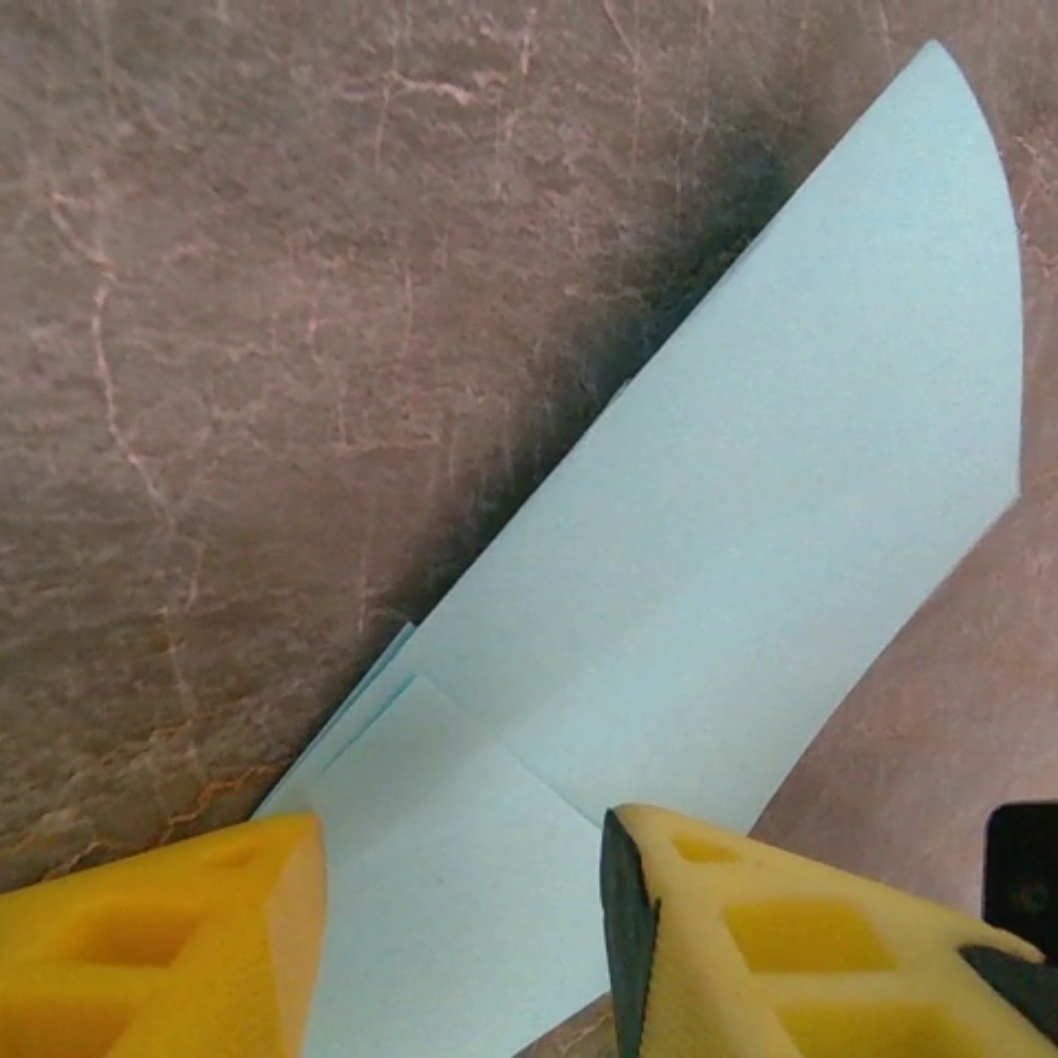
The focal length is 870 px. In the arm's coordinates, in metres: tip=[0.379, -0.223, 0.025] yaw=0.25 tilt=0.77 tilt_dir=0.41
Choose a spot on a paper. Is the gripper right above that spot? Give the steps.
Paper: pixel (463, 935)
Spot straight below the gripper: (394, 814)
Offset right in the picture ~ 0.009 m
Offset up in the picture ~ -0.024 m
Picture right, in the arm's axes = (cos(yaw), sin(yaw)) = (cos(0.25), sin(0.25)) = (0.969, 0.247)
Picture up, in the arm's axes = (-sin(yaw), cos(yaw)) = (-0.247, 0.969)
Move = offset right * picture right + offset up * picture up = 0.009 * (0.969, 0.247) + (-0.024) * (-0.247, 0.969) = (0.015, -0.021) m
New position = tip + move = (0.379, -0.223) + (0.015, -0.021) = (0.394, -0.244) m
Length of the move = sqrt(0.015**2 + (-0.021)**2) = 0.026 m
Lined up (within 0.02 m)? 0.026 >= 0.02, so no
